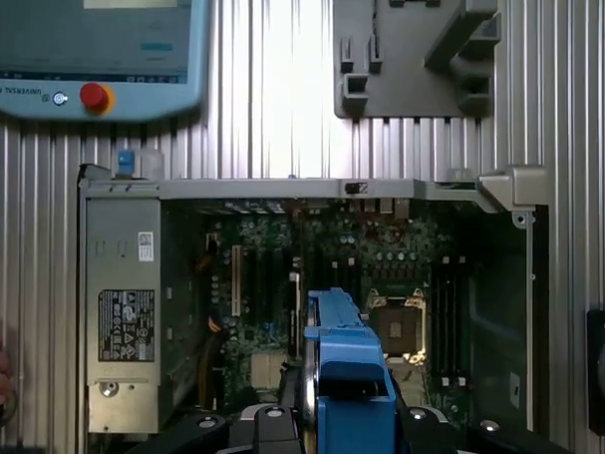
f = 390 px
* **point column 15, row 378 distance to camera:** 51 cm.
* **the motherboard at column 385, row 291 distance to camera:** 49 cm.
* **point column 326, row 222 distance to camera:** 49 cm.
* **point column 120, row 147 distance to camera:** 52 cm.
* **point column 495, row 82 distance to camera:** 52 cm.
